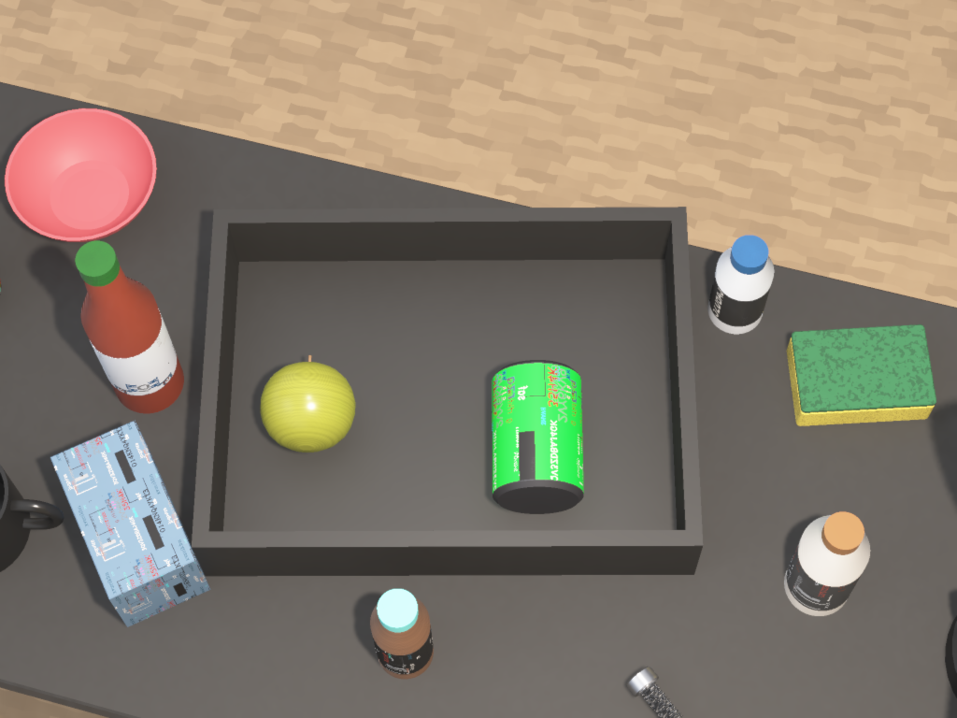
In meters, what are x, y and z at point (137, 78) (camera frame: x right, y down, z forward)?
(-0.446, -0.368, 2.472)

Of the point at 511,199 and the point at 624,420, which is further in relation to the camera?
the point at 511,199

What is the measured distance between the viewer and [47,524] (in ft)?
5.047

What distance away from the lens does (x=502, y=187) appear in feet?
7.868

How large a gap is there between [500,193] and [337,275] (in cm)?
76.8

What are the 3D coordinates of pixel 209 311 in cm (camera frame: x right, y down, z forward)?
(-22.2, -3.9, 156.1)

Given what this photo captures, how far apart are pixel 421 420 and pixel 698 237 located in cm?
85.8

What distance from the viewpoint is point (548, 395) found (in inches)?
60.04

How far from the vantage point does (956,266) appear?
2.344 m

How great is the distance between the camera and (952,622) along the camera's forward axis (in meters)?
1.516

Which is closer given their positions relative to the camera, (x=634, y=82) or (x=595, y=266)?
(x=595, y=266)

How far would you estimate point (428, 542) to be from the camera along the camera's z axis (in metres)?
1.477

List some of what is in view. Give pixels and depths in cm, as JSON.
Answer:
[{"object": "bottle", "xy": [127, 333], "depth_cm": 147.2}, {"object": "bowl", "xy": [80, 175], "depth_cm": 169.7}]

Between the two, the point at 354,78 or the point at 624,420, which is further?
the point at 354,78

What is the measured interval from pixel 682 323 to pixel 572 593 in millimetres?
239

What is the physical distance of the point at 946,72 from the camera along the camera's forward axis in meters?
2.458

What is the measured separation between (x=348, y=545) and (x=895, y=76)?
128.1cm

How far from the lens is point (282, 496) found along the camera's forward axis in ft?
5.153
